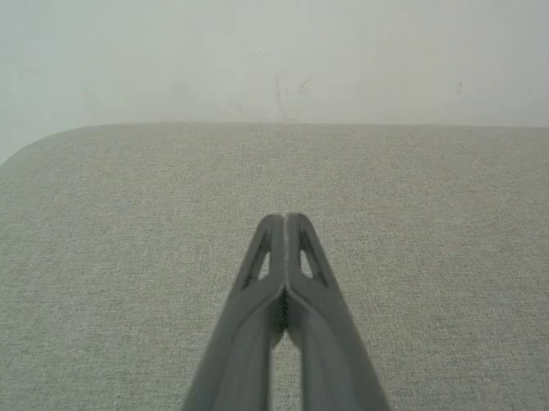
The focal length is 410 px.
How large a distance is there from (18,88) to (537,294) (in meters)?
0.682

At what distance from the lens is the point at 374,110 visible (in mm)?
602

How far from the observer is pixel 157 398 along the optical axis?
20.3 centimetres

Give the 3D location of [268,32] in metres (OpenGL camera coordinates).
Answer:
(-0.009, 0.236, -0.533)

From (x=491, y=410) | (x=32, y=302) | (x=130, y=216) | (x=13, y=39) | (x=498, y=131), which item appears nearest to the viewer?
(x=491, y=410)

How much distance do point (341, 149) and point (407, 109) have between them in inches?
10.89

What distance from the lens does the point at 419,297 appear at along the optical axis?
23.6 cm

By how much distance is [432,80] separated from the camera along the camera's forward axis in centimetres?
56.7

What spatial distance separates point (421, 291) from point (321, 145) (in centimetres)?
19.1

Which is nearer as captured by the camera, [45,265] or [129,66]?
[45,265]

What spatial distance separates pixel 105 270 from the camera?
0.891ft

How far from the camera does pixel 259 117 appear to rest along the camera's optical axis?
618 millimetres

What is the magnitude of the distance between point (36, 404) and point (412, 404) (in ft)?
0.587

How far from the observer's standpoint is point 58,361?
8.78 inches

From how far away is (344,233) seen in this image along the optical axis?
282mm

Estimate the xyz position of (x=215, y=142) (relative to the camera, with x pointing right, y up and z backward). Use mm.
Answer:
(-60, 63, -408)

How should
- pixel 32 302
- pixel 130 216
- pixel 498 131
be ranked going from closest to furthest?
pixel 32 302
pixel 130 216
pixel 498 131

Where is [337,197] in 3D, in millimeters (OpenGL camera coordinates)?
(49, 6, -316)

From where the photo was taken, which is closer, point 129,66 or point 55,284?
point 55,284

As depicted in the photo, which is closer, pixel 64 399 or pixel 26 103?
pixel 64 399

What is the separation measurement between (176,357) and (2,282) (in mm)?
137

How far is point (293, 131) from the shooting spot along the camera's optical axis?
42.0 cm

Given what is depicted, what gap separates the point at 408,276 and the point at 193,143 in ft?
0.837
